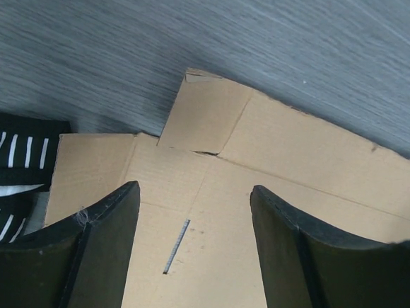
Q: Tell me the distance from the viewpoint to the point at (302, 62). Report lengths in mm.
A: 211
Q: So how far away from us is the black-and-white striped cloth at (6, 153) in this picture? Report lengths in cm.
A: 17.1
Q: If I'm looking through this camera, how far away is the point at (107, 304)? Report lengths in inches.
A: 3.8
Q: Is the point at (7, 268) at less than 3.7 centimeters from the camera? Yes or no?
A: No
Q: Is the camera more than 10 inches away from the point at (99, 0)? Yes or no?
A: No
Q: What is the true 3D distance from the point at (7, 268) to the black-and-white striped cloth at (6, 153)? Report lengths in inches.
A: 6.1
